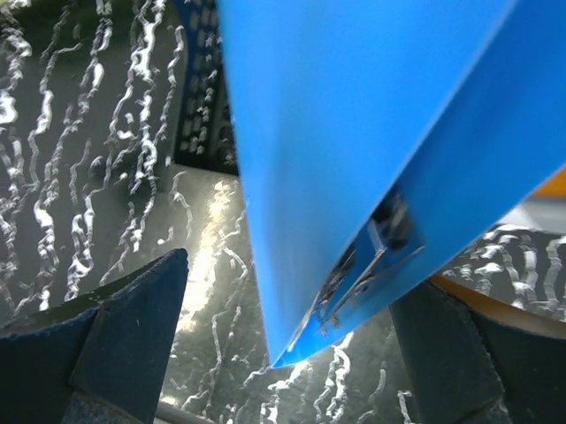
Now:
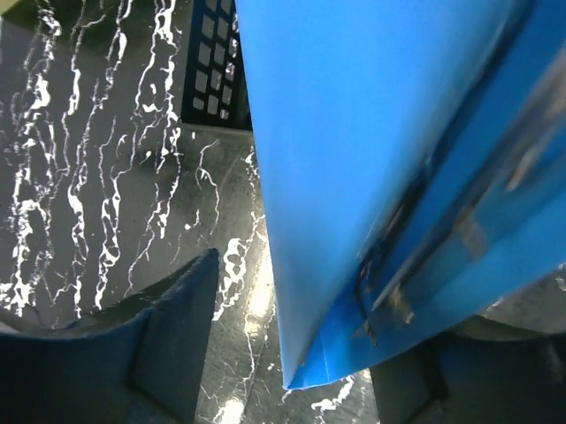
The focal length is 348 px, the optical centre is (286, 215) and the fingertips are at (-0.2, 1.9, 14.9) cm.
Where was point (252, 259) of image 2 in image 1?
[221, 269]
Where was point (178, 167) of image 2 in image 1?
[152, 189]
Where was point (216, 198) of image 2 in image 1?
[188, 217]
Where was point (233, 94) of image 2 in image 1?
[207, 132]
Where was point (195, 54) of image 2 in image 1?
[185, 108]
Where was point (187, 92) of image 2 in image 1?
[178, 139]
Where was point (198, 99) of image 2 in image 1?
[184, 142]
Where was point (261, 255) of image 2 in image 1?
[229, 266]
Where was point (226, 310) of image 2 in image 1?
[197, 312]
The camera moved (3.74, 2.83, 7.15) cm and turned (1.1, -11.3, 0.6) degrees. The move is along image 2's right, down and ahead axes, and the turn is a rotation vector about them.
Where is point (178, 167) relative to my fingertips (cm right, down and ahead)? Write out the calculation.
In image 1: (152, 189)
Lens distortion: small
With the camera's turn undone = (152, 189) rotated by (-1.1, 11.3, -0.6) degrees = (226, 198)
Parallax in x = 226 - 178 = 48 px
Pixels from centre = 226 - 286 = -60 px
Depth = (focal length * move right - pixels from centre * move ahead) / parallax = (348 * 3.74 - (-60) * 7.15) / 48 = (1301.52 - (-429)) / 48 = 1730.52 / 48 = 36.1 cm
Right of the camera = (x - centre x) * depth / focal length = (178 - 286) * 36.1 / 348 = -11.2 cm
Down from the camera = (y - centre y) * depth / focal length = (167 - 215) * 36.1 / 348 = -5.0 cm
Offset = (right, down, depth) - fingertips = (-11.2, -5.0, 36.1) - (-0.2, 1.9, 14.9) = (-11.0, -6.9, 21.2) cm
Between the fingers? no
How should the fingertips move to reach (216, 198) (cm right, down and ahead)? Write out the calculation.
In image 1: (188, 217)
Lens distortion: small
With the camera's turn undone = (188, 217) rotated by (-1.1, 11.3, -0.6) degrees = (259, 224)
Parallax in x = 259 - 216 = 43 px
Pixels from centre = 259 - 286 = -27 px
Depth = (focal length * move right - pixels from centre * move ahead) / parallax = (348 * 3.74 - (-27) * 7.15) / 43 = (1301.52 - (-193.05)) / 43 = 1494.57 / 43 = 34.8 cm
Right of the camera = (x - centre x) * depth / focal length = (216 - 286) * 34.8 / 348 = -7.0 cm
Down from the camera = (y - centre y) * depth / focal length = (198 - 215) * 34.8 / 348 = -1.7 cm
Offset = (right, down, depth) - fingertips = (-7.0, -1.7, 34.8) - (-0.2, 1.9, 14.9) = (-6.8, -3.6, 19.9) cm
Between the fingers? no
